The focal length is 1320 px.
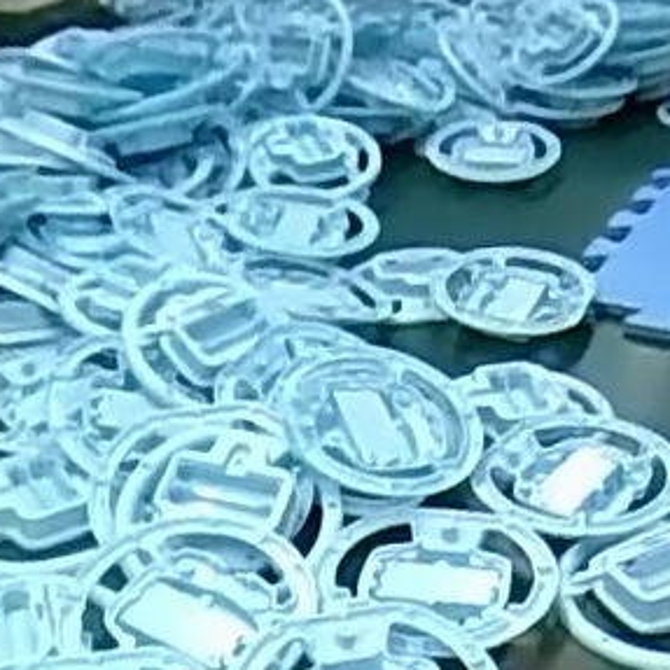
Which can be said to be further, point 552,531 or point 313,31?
point 313,31

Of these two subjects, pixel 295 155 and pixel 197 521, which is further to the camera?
pixel 295 155

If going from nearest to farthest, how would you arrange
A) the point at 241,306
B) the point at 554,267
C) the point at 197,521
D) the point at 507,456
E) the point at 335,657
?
1. the point at 335,657
2. the point at 197,521
3. the point at 507,456
4. the point at 241,306
5. the point at 554,267

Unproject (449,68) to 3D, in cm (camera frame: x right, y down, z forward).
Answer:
(10.4, -24.1, 120.2)

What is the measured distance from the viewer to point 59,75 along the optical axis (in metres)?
0.987

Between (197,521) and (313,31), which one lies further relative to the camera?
(313,31)

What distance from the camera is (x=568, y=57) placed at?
1.169 m

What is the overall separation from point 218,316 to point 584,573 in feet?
0.839

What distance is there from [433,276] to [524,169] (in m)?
0.254

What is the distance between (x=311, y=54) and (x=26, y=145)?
0.295 metres

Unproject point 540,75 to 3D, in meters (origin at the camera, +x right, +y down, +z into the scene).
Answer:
(0.185, -0.233, 1.186)

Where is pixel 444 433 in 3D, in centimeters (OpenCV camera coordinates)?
(5.6, 5.0, 66.7)

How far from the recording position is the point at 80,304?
0.762 metres

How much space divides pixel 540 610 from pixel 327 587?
9.4 centimetres

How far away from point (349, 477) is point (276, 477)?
35 mm

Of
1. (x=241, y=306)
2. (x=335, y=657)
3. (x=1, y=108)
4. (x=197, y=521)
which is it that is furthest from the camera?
(x=1, y=108)

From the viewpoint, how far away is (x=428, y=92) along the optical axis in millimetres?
1143

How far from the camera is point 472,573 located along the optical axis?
0.594m

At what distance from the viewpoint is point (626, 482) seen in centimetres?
65.4

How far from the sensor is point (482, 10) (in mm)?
1528

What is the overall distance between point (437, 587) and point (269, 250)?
1.120ft

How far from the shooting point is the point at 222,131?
1.041 metres

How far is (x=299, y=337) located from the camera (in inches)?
28.68
